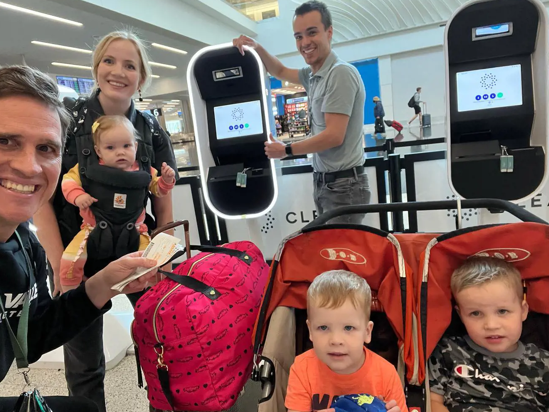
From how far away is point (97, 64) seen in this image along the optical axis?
5.37 feet

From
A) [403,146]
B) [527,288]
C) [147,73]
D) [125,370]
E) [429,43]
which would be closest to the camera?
[527,288]

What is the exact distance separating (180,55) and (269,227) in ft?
35.8

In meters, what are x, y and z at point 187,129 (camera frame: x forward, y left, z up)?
(20.80, 4.67, 4.10)

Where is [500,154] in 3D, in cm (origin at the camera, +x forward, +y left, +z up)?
(227, -133, 30)

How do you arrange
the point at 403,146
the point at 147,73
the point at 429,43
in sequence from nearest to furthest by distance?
the point at 147,73 < the point at 403,146 < the point at 429,43

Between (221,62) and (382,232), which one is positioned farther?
(221,62)

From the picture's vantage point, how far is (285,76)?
2.69 m

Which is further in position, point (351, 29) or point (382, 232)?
point (351, 29)

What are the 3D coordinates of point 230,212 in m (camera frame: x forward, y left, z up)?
(2.86, 0.33, -0.05)

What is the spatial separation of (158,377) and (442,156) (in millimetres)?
2574

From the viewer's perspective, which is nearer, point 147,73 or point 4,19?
point 147,73

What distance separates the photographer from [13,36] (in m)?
8.22

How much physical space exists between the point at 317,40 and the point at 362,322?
1.62 meters

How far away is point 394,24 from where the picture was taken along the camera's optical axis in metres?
12.4

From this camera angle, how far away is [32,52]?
992 cm

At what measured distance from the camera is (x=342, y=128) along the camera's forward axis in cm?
212

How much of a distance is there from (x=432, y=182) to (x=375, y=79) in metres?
11.5

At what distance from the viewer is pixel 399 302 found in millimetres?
1350

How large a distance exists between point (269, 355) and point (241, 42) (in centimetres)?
194

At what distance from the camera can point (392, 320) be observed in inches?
53.2

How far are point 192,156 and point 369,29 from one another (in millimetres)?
7245

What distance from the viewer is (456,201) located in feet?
4.54
